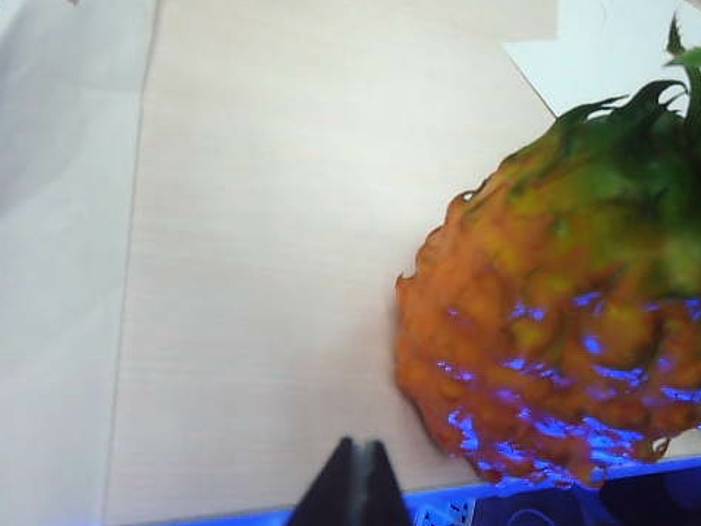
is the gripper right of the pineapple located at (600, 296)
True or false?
false

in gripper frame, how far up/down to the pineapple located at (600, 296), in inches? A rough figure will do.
down 1in

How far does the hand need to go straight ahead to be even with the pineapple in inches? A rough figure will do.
3in

